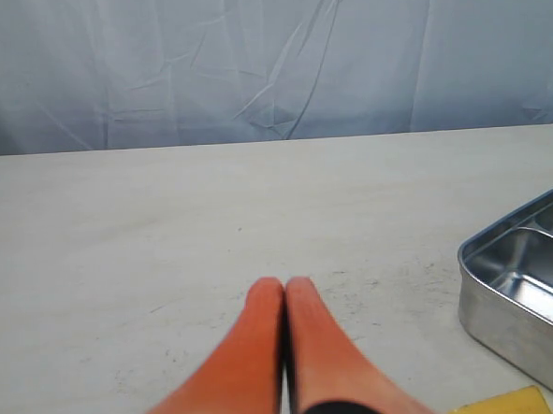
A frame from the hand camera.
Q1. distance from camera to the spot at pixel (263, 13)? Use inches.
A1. The spot at pixel (263, 13) sits about 26.2 inches away.

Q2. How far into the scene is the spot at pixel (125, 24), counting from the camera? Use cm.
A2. That's 64.4 centimeters.

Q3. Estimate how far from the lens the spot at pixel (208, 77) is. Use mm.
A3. Around 701 millimeters.

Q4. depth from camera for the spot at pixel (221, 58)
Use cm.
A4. Around 68.9 centimeters.

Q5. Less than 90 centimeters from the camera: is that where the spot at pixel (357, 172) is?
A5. Yep.

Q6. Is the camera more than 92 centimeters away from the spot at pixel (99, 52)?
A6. Nope.

